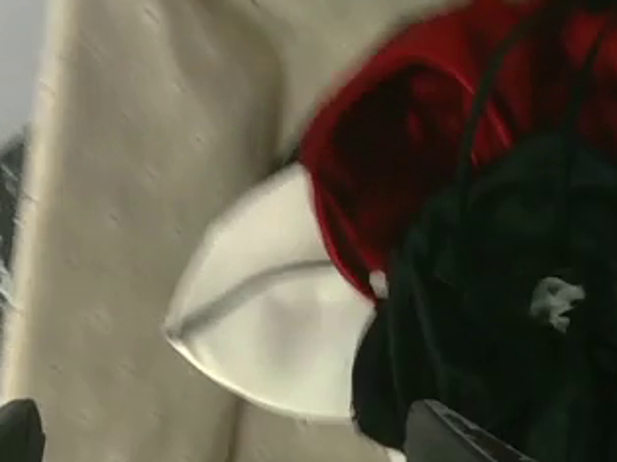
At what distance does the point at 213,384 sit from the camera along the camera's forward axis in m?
0.414

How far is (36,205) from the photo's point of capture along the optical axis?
1.033 feet

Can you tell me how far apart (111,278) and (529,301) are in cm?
18.1

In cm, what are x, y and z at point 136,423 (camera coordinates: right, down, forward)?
(-8.5, 9.5, 36.5)

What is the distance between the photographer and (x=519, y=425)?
306 mm

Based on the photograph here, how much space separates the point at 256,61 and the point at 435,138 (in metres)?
0.127

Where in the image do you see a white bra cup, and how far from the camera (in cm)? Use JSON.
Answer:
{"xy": [270, 317], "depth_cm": 34.8}

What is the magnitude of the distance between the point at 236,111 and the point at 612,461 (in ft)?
0.815

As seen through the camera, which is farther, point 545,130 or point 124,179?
point 124,179

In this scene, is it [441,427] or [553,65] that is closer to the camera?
[441,427]

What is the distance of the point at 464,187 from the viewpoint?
0.307m

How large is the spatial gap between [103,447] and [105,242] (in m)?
0.096

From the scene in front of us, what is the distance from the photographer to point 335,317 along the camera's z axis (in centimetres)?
35.0

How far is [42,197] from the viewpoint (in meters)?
0.316

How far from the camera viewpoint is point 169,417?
385mm

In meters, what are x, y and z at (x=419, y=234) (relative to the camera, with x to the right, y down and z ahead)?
(0.044, 0.002, 0.318)

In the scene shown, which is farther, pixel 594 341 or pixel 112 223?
pixel 112 223

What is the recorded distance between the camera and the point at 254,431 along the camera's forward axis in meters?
0.437
